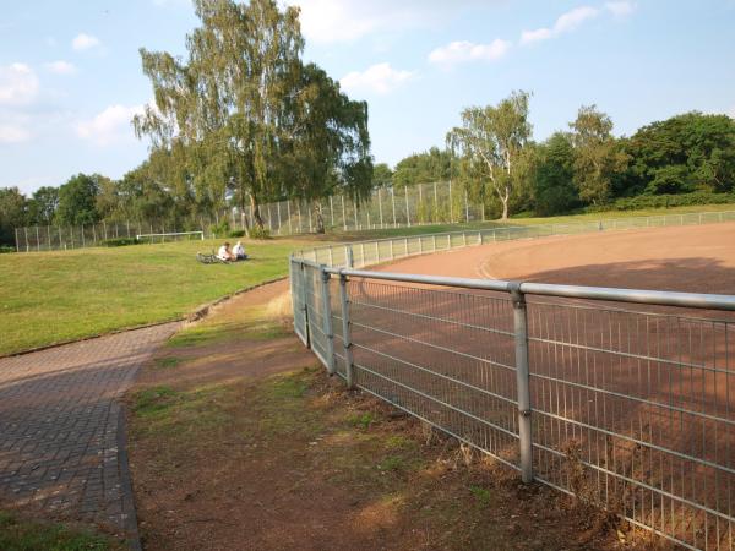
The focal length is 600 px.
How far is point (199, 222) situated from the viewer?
64750 millimetres

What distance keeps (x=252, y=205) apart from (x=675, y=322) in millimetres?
40356

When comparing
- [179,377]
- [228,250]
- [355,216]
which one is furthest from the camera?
[355,216]

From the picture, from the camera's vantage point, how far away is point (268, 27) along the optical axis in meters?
39.9

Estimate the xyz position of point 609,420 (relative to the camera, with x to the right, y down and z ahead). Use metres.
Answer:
(1.97, 1.18, 4.93)

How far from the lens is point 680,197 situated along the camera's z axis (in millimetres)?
70250

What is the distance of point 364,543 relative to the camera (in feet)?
11.5

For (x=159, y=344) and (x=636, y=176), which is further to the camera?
(x=636, y=176)

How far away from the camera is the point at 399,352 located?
18.7ft

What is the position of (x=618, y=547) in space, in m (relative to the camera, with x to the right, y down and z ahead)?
(1.29, 1.40, 3.10)

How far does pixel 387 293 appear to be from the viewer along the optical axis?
18.6 feet

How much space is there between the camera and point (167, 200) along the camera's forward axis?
72.5 metres

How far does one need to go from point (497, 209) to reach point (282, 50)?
38276 mm

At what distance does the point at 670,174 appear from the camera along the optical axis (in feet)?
241

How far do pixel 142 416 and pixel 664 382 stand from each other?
206 inches

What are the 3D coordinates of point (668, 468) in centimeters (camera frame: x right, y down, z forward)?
(192, 123, 386)

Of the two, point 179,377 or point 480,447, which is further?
point 179,377

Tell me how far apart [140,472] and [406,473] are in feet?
7.19

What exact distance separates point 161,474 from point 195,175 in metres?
36.3

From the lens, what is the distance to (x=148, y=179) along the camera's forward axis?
7256 cm

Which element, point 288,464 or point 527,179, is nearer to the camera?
point 288,464

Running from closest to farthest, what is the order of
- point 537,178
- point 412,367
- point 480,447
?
point 480,447 → point 412,367 → point 537,178

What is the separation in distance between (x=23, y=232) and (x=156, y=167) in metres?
21.1
